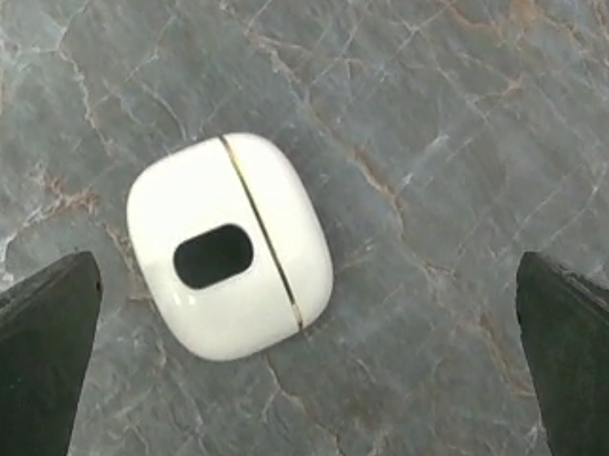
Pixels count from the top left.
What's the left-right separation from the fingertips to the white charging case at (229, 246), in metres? Left 0.018 m
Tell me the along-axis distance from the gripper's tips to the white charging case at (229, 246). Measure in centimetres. Around 2.1 cm
